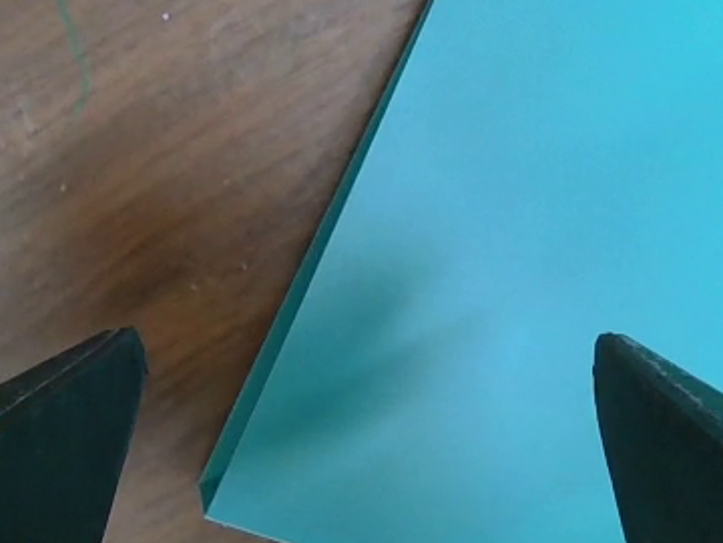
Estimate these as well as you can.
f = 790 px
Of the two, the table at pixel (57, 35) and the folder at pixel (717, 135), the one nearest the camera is the table.
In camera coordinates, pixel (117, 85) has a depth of 7.3 in.
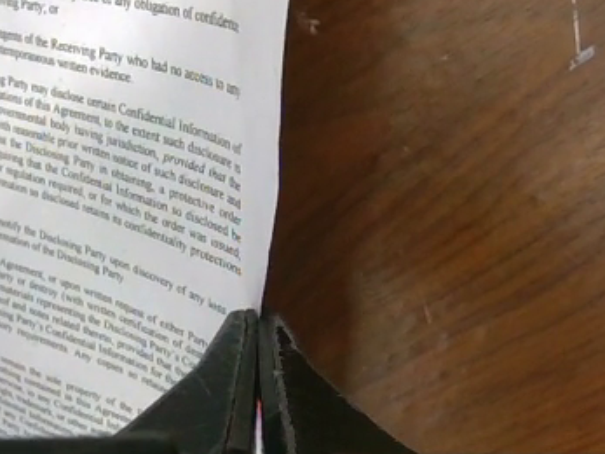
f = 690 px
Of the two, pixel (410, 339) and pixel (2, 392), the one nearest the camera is pixel (410, 339).
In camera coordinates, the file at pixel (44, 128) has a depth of 7.4 in.
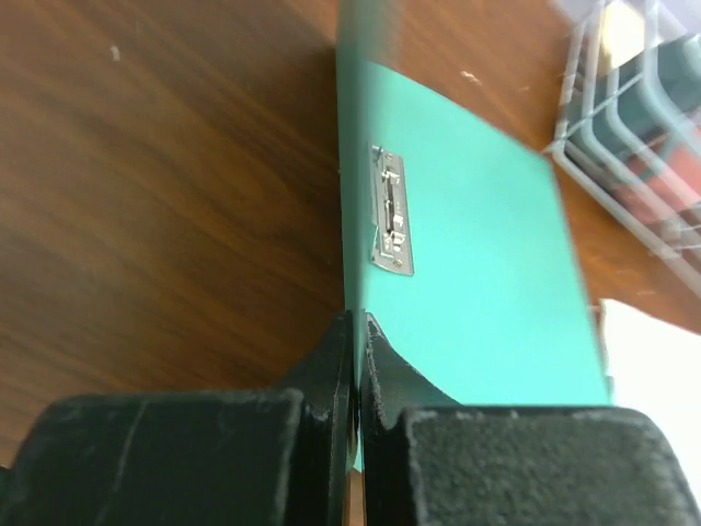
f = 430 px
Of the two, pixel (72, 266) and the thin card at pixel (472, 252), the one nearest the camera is pixel (72, 266).
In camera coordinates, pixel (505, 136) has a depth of 16.3 in.
